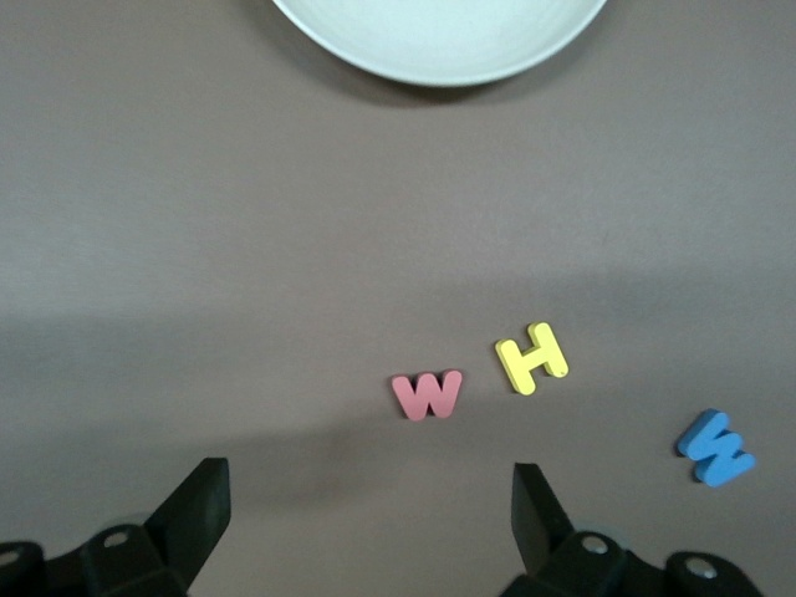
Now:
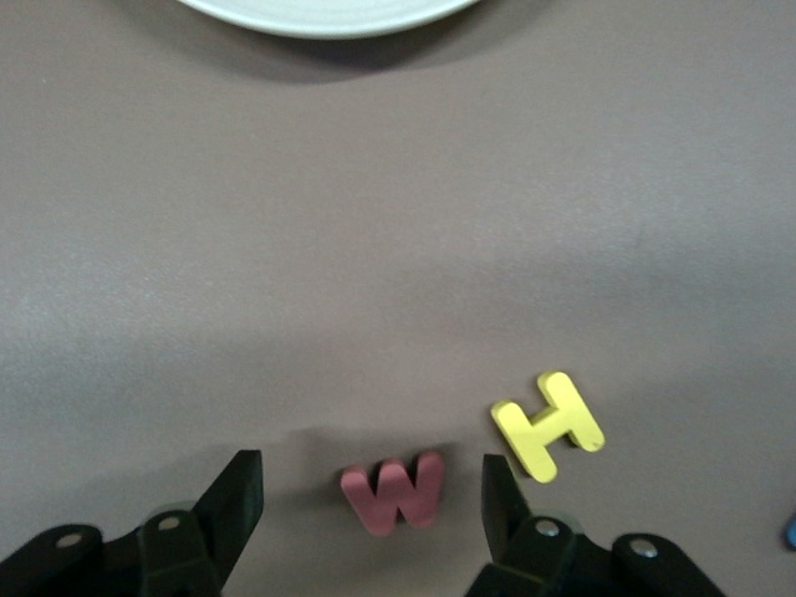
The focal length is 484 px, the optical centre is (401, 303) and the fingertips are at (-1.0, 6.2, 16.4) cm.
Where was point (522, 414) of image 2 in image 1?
[517, 348]
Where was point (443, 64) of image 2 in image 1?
[487, 105]
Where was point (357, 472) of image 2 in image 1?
[404, 377]
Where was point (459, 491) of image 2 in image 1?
[469, 398]
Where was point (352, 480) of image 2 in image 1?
[400, 382]
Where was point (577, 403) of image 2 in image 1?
[553, 344]
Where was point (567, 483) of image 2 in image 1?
[541, 397]
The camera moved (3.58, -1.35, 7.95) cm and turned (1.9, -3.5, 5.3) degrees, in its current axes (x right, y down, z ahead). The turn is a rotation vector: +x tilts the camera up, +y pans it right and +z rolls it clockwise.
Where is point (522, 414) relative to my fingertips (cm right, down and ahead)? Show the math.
Same point in image 1: (517, 348)
Lens distortion: small
Without the rotation = (517, 348) rotated by (-1.9, 3.5, -5.3) degrees = (554, 353)
Disparity in y = 353 − 414 = -61 px
Pixels from centre = 353 − 303 = 50 px
Depth = (focal length × move down − pixels from centre × move ahead) / disparity = (484 × (-1.35) − 50 × 7.95) / (-61) = (-653.4 − 397.5) / (-61) = -1050.9 / (-61) = 17.2 cm
Right of the camera = (x − centre x) × depth / focal length = (522 − 401) × 17.2 / 484 = 4.3 cm
Down from the camera = (y − centre y) × depth / focal length = (414 − 303) × 17.2 / 484 = 3.9 cm
From the fingertips = (right, down, depth) − fingertips = (4.3, 3.9, 17.2) − (-1.0, 6.2, 16.4) = (5.3, -2.3, 0.8) cm
Between the fingers? no
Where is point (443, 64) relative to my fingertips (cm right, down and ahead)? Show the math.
Same point in image 1: (487, 105)
Lens distortion: small
Without the rotation = (487, 105) rotated by (-1.9, 3.5, -5.3) degrees = (498, 113)
Disparity in x = 498 − 443 = 55 px
Pixels from centre = 498 − 401 = 97 px
Depth = (focal length × move right − pixels from centre × move ahead) / disparity = (484 × 3.58 − 97 × 7.95) / 55 = (1732.72 − 771.15) / 55 = 961.57 / 55 = 17.5 cm
Right of the camera = (x − centre x) × depth / focal length = (443 − 401) × 17.5 / 484 = 1.5 cm
Down from the camera = (y − centre y) × depth / focal length = (64 − 303) × 17.5 / 484 = -8.6 cm
From the fingertips = (right, down, depth) − fingertips = (1.5, -8.6, 17.5) − (-1.0, 6.2, 16.4) = (2.5, -14.8, 1.1) cm
Between the fingers? no
